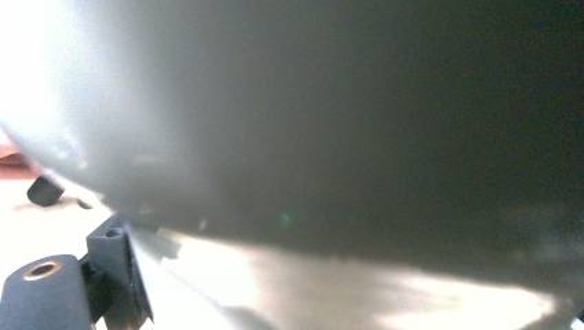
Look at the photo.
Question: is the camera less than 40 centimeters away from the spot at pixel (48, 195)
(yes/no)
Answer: Yes.

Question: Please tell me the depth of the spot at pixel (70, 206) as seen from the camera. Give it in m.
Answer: 0.276 meters.

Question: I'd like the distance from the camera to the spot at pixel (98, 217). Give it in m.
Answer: 0.263 meters.

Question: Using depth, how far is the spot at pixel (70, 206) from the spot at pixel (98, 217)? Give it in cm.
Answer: 3.8 centimeters.

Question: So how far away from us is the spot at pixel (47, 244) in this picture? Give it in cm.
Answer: 23.2 centimeters.

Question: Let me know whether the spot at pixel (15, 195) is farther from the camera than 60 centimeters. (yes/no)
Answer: No.

